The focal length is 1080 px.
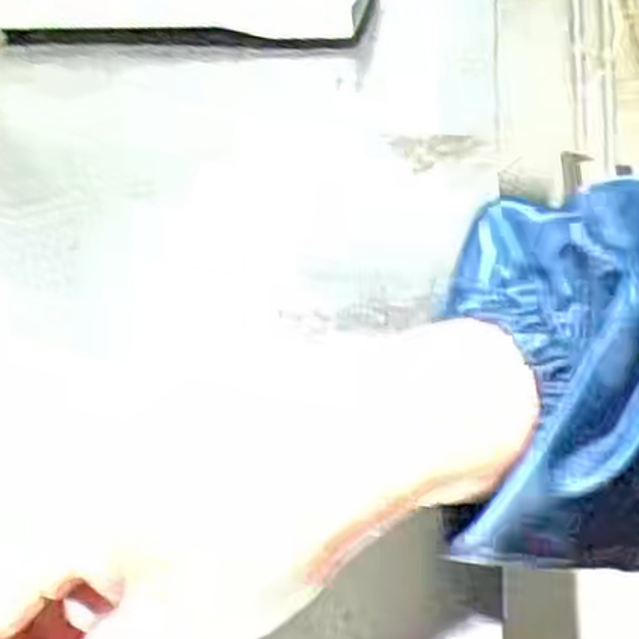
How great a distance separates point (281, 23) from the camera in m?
0.645

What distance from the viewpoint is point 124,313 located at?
28.04 inches

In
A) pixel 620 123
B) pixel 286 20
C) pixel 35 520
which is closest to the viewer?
pixel 286 20

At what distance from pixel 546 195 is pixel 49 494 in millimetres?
1038

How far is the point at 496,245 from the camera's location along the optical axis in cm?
34.7

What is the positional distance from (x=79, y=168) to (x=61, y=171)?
0.012 m

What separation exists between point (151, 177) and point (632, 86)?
3.797 ft

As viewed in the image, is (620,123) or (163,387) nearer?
(163,387)

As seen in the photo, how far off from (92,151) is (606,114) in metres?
1.210

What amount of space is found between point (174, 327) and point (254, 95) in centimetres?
16.1

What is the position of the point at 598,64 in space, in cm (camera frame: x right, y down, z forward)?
(45.1, -41.2, 169.3)

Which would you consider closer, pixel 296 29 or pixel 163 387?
pixel 296 29

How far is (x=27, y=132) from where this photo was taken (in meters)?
0.689

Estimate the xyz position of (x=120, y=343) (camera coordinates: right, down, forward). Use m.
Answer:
(-0.129, 0.015, 0.714)

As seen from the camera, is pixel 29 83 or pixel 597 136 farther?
pixel 597 136

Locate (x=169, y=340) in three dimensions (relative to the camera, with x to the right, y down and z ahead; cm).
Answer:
(-9.8, 1.3, 71.8)

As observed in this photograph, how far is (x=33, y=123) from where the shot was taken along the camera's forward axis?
2.258ft

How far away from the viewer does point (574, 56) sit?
66.99 inches

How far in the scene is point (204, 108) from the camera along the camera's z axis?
677 mm

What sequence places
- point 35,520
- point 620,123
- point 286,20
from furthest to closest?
point 620,123, point 35,520, point 286,20

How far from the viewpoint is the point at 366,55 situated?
659 millimetres

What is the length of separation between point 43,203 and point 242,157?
5.14 inches

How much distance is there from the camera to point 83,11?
66.6 cm
